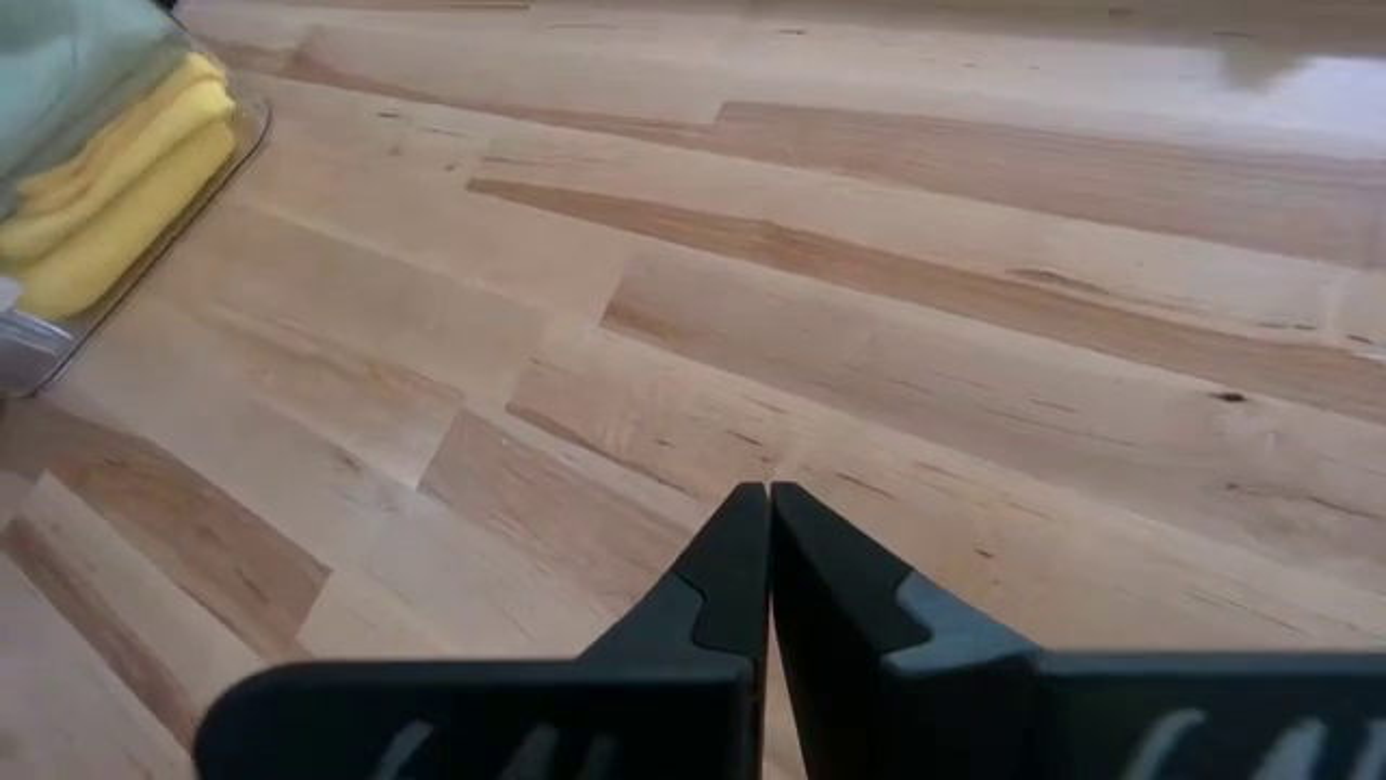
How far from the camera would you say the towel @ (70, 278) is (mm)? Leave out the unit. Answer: 409
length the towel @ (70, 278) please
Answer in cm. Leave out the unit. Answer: 14.9
